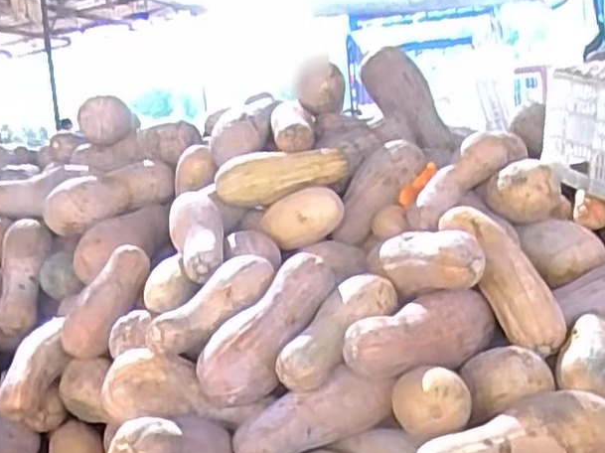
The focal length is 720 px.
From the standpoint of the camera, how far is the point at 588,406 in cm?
132.1

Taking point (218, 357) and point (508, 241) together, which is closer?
point (218, 357)

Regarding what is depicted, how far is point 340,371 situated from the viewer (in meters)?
1.506

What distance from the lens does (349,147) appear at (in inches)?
82.72

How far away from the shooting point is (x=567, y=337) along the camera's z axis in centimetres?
157.1

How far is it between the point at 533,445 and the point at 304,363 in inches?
17.84

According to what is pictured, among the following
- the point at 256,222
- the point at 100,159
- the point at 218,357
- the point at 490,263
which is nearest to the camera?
the point at 218,357

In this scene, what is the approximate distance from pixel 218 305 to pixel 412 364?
0.428 meters

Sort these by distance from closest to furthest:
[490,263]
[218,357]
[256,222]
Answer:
[218,357]
[490,263]
[256,222]

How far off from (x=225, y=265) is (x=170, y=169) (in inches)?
23.86

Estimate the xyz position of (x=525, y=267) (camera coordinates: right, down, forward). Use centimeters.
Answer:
(50.0, 9.3, 163.7)

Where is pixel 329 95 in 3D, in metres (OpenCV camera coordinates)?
(0.084, -0.410, 2.259)

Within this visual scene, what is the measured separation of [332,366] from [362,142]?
0.861m

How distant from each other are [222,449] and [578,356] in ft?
2.386

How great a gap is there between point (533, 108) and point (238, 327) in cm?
119.6

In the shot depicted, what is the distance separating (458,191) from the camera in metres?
1.955

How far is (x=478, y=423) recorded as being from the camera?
137.2cm

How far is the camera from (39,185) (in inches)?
80.35

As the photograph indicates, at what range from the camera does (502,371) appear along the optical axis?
1486 mm

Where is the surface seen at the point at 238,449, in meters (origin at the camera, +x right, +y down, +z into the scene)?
(-0.127, 0.444, 1.444)

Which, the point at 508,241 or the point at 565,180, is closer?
the point at 508,241

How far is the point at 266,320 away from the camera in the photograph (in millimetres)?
1543

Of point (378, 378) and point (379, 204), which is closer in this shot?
point (378, 378)
